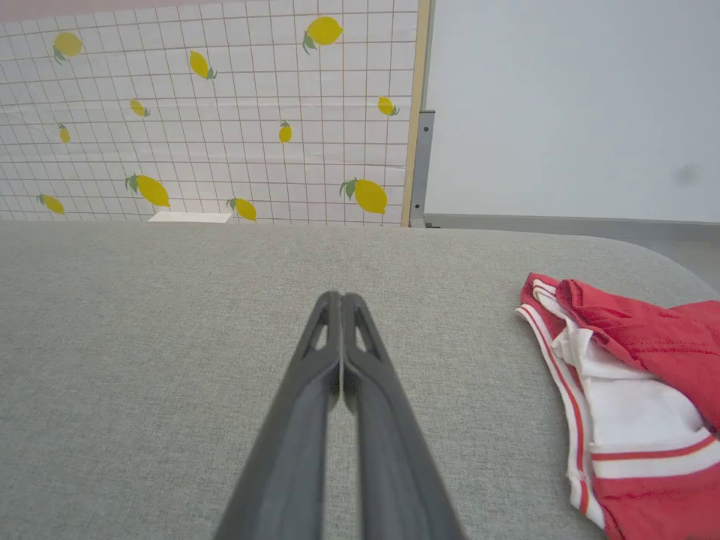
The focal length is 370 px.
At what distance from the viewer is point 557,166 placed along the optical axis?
1044mm

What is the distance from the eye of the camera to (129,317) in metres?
0.290

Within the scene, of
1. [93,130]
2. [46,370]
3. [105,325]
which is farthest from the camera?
[93,130]

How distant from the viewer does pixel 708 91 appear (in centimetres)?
92.4

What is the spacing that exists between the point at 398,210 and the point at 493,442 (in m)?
0.773

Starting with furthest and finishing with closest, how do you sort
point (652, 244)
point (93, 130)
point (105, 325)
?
point (652, 244), point (93, 130), point (105, 325)

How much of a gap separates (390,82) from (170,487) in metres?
0.809

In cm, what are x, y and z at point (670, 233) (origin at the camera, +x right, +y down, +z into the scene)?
(90.0, -10.6, 113.5)

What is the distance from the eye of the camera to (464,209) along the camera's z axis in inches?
44.40

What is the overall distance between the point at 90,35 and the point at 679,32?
132.4cm

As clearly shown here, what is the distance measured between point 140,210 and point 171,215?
10.0 cm

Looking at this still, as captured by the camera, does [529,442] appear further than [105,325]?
No

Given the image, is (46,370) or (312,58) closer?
(46,370)

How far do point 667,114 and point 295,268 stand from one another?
1086 millimetres

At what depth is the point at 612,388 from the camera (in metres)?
0.231

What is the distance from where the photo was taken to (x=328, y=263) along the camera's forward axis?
1.210 ft

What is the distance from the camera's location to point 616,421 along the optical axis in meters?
0.210

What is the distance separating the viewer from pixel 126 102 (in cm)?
83.6

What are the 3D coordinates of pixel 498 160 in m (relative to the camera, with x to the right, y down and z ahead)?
(0.376, -0.298, 1.044)

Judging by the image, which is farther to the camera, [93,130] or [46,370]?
[93,130]

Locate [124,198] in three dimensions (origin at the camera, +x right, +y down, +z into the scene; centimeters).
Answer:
(-65.4, -20.0, 97.9)

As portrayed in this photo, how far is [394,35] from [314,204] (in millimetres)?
410

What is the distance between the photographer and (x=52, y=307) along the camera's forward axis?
29.8cm
